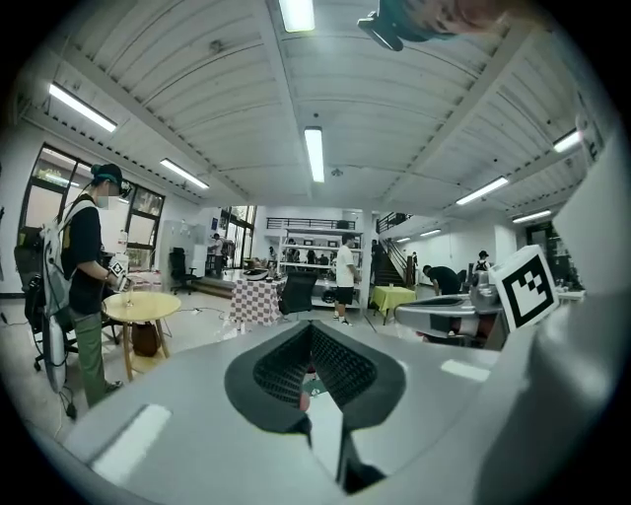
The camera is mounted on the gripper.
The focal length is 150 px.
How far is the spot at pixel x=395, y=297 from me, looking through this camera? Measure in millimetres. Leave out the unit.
2482
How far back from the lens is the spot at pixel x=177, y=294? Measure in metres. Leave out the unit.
2.907
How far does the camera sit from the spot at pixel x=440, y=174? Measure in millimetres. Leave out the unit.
2180
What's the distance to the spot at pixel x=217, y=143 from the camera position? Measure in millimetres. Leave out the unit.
1933
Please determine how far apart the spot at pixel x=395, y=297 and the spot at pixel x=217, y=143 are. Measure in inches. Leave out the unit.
164.1
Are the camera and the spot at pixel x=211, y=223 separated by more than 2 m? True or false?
True
